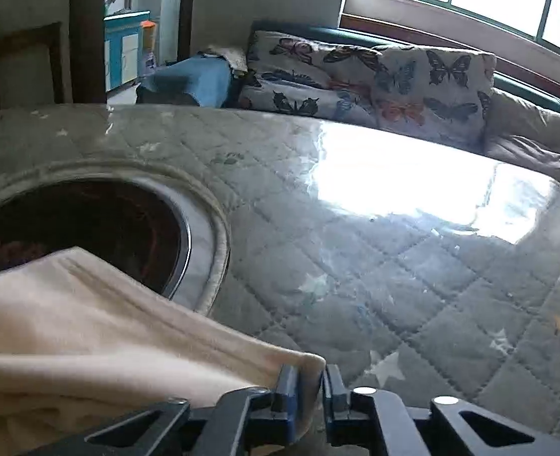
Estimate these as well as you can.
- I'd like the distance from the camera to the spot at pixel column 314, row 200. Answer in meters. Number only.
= 0.325
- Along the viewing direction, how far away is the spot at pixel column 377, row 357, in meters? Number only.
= 0.192
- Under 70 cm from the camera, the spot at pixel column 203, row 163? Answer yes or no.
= yes
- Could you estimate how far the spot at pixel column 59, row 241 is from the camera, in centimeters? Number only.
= 26.0
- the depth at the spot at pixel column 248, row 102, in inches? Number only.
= 60.1
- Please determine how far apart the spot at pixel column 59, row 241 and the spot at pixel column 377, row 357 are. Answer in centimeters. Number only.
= 24.8
